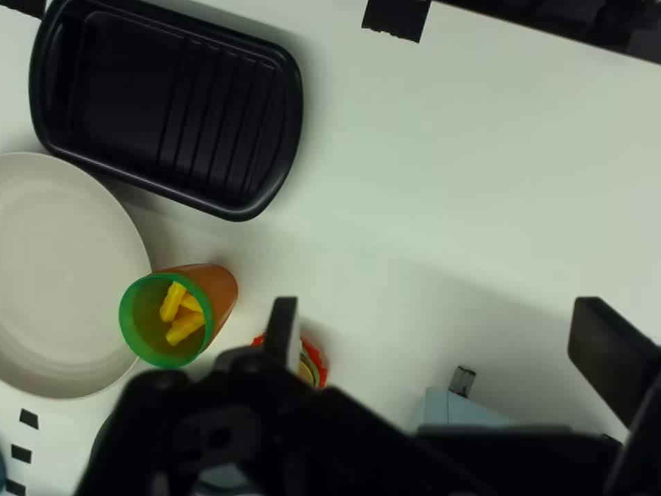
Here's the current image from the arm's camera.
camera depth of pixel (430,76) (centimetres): 41.3
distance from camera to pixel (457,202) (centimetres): 43.0
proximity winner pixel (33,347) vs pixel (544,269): pixel (544,269)
